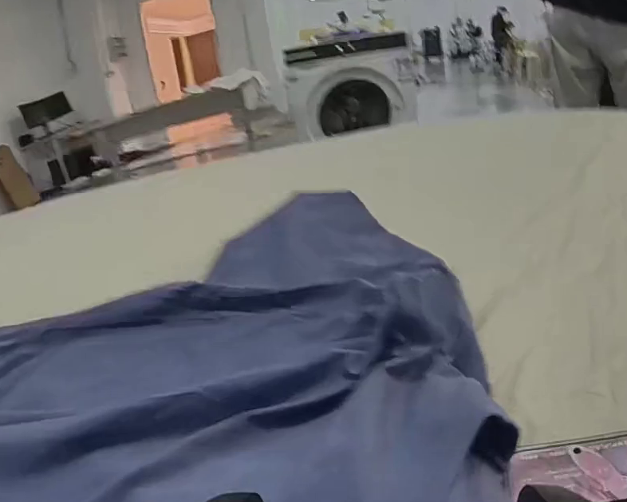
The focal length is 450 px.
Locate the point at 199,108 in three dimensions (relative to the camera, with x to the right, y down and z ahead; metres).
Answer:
(-0.548, -0.667, 2.063)

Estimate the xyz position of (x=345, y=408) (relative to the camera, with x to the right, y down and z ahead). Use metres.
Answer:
(0.015, 0.078, 0.217)

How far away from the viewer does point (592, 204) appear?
16.64 inches

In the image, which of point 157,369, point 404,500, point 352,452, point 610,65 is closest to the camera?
point 404,500

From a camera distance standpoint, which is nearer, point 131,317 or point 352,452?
point 352,452

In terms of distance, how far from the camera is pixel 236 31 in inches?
253.96

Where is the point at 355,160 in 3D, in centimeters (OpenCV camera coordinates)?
(7.0, -15.9, 78.1)

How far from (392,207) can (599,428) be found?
0.370 metres

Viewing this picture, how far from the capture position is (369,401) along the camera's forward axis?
0.695 feet

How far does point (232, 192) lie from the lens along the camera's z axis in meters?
0.750

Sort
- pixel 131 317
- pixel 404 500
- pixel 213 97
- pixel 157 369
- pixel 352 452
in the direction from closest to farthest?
pixel 404 500, pixel 352 452, pixel 157 369, pixel 131 317, pixel 213 97

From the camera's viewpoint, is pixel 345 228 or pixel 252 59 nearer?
pixel 345 228

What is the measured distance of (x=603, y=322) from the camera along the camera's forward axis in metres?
0.253

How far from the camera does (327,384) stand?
0.779 ft

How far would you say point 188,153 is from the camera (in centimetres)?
593.8

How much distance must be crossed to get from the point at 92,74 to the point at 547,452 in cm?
734.9

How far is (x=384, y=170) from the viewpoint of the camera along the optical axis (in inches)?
26.85

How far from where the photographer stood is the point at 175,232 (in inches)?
24.56

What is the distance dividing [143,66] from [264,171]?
694.4 centimetres

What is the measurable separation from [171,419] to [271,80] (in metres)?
7.026

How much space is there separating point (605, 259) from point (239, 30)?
7.131 m

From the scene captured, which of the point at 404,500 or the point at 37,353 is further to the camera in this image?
the point at 37,353

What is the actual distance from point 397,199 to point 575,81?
1.220 metres
